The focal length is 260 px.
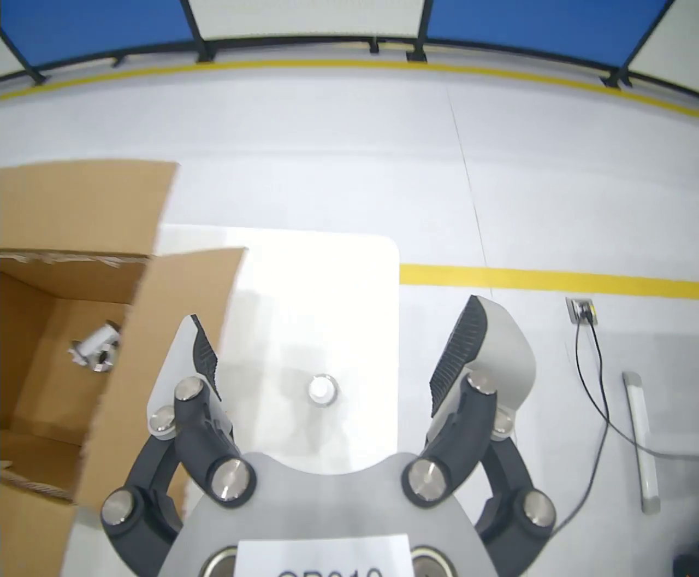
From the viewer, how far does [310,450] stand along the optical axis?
350 mm

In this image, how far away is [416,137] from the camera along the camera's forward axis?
141.2 cm

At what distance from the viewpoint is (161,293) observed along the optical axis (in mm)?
257

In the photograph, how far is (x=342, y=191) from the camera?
4.163 feet

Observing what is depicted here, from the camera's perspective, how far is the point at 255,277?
0.439 meters

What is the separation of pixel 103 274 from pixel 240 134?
1448 mm

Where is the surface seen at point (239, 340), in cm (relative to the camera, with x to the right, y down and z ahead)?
(-15.0, 7.2, 40.5)

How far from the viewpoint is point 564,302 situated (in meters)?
1.021

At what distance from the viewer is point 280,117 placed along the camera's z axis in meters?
1.504

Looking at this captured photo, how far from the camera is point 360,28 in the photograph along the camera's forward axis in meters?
1.617

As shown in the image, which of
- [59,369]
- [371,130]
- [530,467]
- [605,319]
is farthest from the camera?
[371,130]

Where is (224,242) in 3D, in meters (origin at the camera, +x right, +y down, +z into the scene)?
(-0.203, -0.089, 0.467)

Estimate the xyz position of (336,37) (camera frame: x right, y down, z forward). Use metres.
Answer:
(-0.005, -1.774, 1.691)

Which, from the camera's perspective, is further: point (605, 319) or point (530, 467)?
point (605, 319)

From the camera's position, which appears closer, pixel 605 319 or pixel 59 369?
pixel 59 369

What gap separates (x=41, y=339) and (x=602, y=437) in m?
1.493

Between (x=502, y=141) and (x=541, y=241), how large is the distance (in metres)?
0.672

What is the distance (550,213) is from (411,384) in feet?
3.607

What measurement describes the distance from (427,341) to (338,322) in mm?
646

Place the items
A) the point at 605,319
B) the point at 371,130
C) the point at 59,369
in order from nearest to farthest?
the point at 59,369, the point at 605,319, the point at 371,130

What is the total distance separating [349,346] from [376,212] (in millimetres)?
953

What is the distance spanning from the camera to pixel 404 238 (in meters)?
1.157
